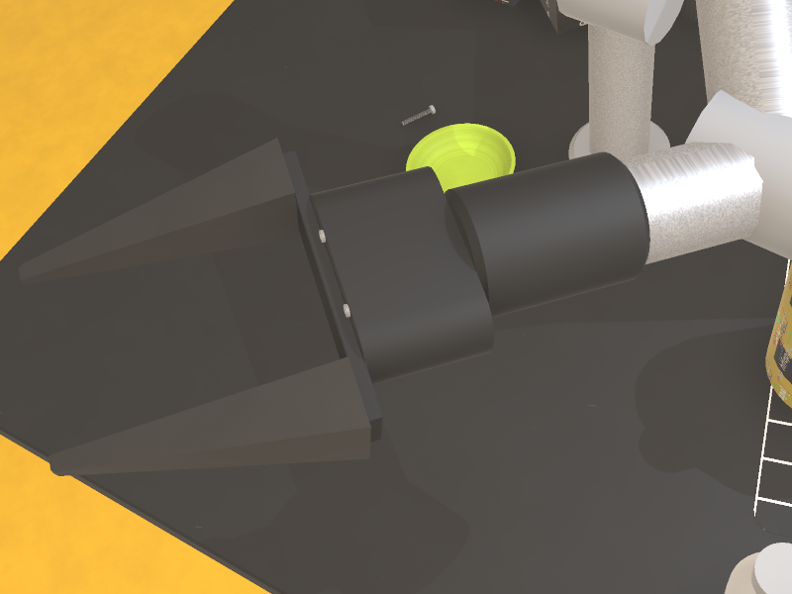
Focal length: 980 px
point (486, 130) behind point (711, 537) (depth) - 0.194 metres
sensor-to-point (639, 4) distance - 0.598 metres
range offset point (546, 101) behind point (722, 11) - 0.426 metres
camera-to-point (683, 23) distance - 0.866 metres
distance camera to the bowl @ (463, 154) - 0.819 metres
